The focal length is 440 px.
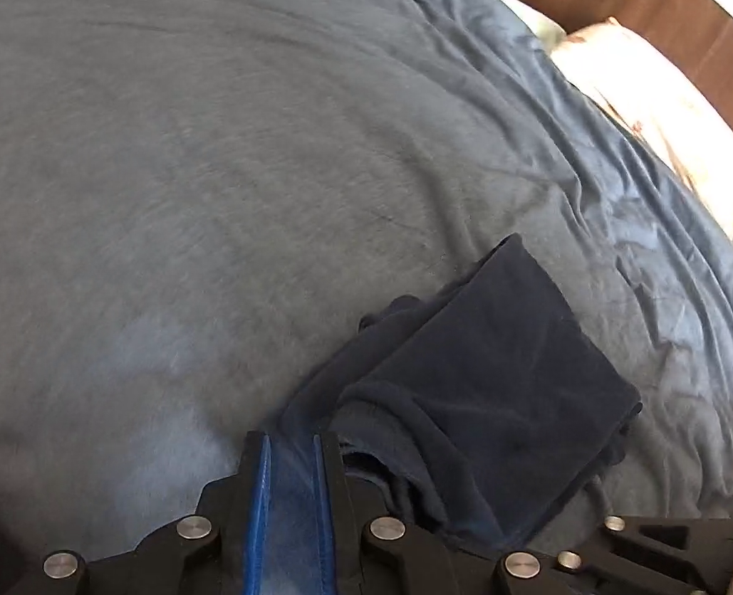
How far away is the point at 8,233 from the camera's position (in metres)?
0.196

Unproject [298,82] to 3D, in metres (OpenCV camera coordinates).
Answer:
(-0.058, -0.208, 0.383)

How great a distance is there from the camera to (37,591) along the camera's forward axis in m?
0.042

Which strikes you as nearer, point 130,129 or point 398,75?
point 130,129

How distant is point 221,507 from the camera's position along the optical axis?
7.7 cm

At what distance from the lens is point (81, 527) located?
142mm

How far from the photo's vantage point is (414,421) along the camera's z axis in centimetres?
17.1

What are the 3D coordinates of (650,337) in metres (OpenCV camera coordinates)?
(0.303, 0.033, 0.391)

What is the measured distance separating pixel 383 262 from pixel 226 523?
23.1 cm

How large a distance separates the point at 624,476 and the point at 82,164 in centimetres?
44.7

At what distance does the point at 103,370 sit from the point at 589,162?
617 millimetres

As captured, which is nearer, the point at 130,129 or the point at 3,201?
the point at 3,201

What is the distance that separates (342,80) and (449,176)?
15.4 cm

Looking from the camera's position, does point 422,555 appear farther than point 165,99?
No

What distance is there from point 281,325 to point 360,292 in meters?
0.057

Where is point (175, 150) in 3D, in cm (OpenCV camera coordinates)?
(-13.1, -10.7, 27.7)

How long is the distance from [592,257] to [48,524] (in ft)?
1.587

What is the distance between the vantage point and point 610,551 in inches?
5.45

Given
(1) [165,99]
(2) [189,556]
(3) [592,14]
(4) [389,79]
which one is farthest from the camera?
(3) [592,14]

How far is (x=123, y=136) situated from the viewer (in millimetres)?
269

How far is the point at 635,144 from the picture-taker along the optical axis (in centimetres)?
59.4

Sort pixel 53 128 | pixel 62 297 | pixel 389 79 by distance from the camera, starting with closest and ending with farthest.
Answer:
pixel 62 297, pixel 53 128, pixel 389 79

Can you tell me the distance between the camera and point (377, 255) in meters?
0.292
